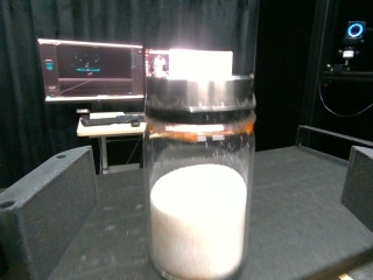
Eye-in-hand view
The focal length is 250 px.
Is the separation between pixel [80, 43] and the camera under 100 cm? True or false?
false

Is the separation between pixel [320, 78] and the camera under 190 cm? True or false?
true

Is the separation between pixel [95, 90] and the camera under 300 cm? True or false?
true

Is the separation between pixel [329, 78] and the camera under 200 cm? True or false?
true

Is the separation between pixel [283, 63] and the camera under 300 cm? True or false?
true

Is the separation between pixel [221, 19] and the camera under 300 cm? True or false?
true

